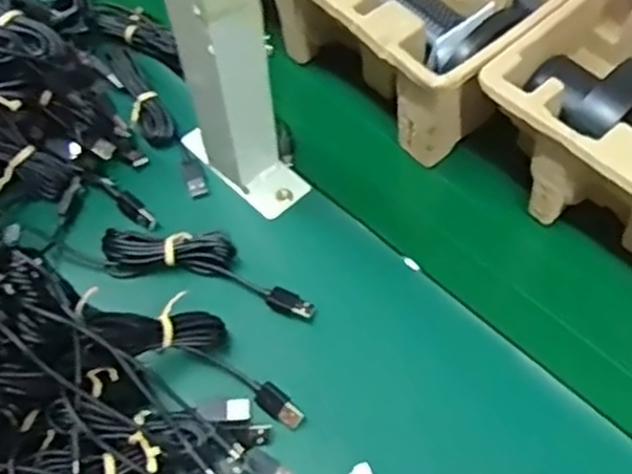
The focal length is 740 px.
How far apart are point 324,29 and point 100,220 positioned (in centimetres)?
22.5

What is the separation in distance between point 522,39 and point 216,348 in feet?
0.901

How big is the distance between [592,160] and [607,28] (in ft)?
0.457

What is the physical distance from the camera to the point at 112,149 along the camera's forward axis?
549mm

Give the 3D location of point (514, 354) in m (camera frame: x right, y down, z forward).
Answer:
(0.124, 0.074, 0.458)

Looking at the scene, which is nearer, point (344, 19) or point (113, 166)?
point (344, 19)

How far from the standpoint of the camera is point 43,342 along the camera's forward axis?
395 millimetres

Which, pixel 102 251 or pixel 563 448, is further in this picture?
pixel 102 251

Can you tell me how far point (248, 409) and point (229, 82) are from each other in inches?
7.86

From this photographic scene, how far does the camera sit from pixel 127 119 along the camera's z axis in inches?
21.84

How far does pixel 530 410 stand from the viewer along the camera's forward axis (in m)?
0.449

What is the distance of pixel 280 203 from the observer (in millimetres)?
526

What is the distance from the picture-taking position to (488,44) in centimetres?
46.3

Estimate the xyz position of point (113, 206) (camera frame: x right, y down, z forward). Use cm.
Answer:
(-14.0, -2.1, 52.2)

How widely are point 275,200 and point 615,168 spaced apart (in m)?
0.230

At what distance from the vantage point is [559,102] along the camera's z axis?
45.1 centimetres

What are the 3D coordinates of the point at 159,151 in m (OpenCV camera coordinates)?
(-0.115, -0.063, 0.556)

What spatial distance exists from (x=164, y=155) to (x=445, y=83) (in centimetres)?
22.0

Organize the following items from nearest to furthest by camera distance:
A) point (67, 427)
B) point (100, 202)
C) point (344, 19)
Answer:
point (67, 427), point (344, 19), point (100, 202)

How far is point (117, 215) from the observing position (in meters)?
0.519

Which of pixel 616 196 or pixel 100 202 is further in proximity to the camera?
pixel 100 202

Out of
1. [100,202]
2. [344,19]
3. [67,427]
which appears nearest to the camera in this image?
[67,427]

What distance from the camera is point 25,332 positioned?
15.58 inches
